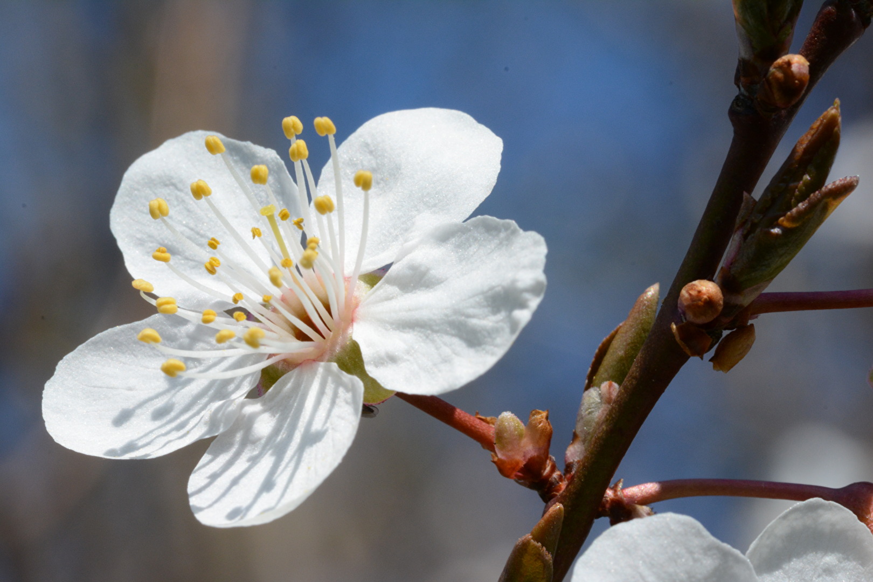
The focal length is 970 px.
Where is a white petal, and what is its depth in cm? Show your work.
Pixel: (140, 394)
Opposite edges: (43, 407), (257, 374)
Size in the image = √((257 − 43)² + (407 − 374)²) = 217 px
Real size ≈ 1.0 cm
Distance = focal length × real size / size in the image = 970 × 1.0 / 217 = 4.5 cm
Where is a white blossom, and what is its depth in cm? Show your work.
Pixel: (294, 301)
Opposite edges: (57, 441), (497, 172)
Size in the image = √((497 − 57)² + (441 − 172)²) = 516 px
Real size ≈ 2.4 cm
Distance = focal length × real size / size in the image = 970 × 2.4 / 516 = 4.5 cm
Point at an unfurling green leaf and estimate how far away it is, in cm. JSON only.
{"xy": [785, 215], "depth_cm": 3.4}
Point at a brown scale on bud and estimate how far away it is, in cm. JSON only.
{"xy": [527, 453], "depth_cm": 4.1}
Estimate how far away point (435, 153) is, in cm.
4.8
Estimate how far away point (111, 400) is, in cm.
4.5
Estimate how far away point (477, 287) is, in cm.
4.0
